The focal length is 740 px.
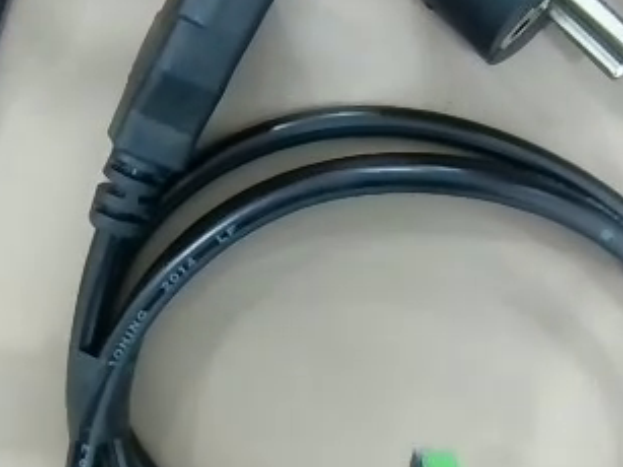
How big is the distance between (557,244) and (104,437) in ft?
0.36

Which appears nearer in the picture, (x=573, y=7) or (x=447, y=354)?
(x=573, y=7)

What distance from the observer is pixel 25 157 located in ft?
0.49

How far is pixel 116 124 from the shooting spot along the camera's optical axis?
0.14 m

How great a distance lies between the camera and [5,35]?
5.67 inches

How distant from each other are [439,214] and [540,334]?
0.130ft

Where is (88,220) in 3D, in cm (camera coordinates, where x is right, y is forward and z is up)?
(-4.3, 14.0, 0.3)

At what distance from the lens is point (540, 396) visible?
0.17 meters

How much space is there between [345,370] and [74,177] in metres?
0.07

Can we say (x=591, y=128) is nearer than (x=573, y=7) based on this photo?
No

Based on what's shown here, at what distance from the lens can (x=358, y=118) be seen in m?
0.15

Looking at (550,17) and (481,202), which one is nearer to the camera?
(550,17)

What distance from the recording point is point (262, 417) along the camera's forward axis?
0.17 metres

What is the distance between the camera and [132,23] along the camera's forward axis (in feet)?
0.48

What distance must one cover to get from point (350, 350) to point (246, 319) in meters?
0.03

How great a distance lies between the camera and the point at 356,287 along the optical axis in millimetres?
163

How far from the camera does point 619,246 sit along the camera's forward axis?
0.497 feet

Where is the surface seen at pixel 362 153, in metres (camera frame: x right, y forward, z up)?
(0.011, 0.155, 0.017)

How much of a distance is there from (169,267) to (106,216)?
0.63 inches

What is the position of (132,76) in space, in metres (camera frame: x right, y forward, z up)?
(-0.034, 0.138, 0.030)
